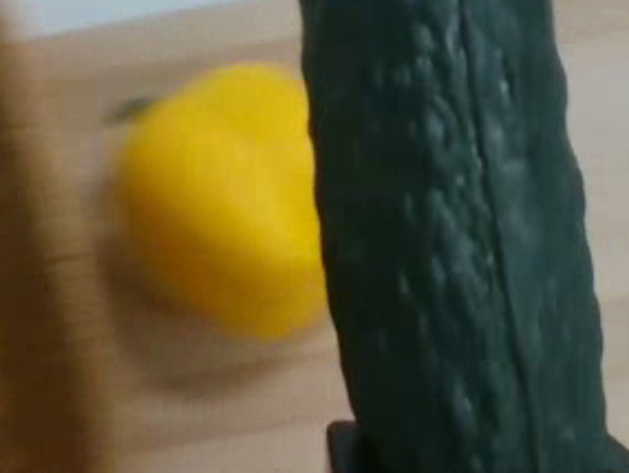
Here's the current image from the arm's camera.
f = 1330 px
Prompt: What distance is there between pixel (x=224, y=323) and pixel (x=486, y=102), in cm? Answer in JSON.
Response: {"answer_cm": 28}

Prompt: Pixel (x=12, y=277) to pixel (x=78, y=370), how far, in cm? Answer in JSON.
Response: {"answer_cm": 4}

Prompt: Going by depth from the camera, is pixel (x=188, y=69) the nearer one relative to pixel (x=486, y=102)? Answer in JSON.
Response: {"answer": false}

Prompt: Range to pixel (x=78, y=370), in cm? Answer in JSON.
Response: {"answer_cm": 39}

